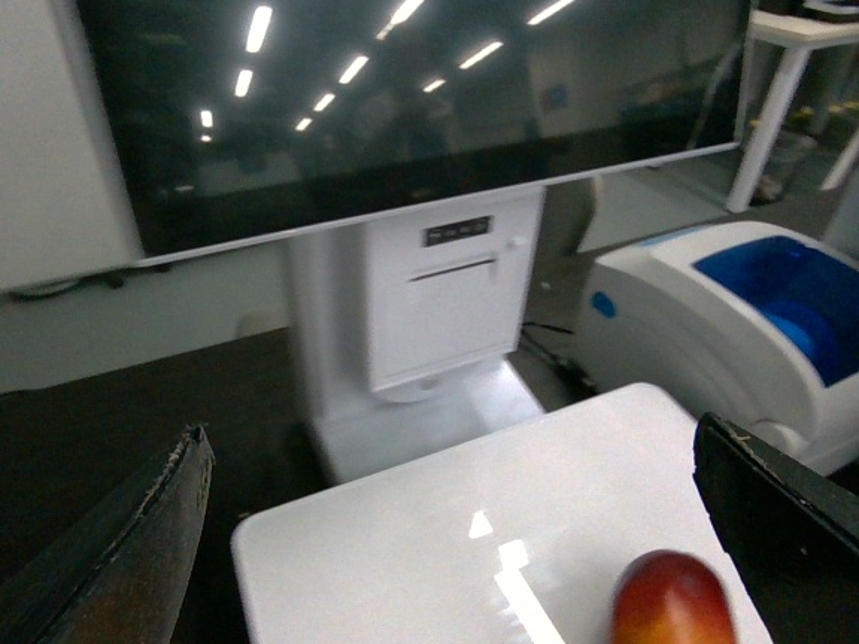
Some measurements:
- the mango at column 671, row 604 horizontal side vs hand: right
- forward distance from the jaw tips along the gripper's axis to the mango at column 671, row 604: 10.5 centimeters
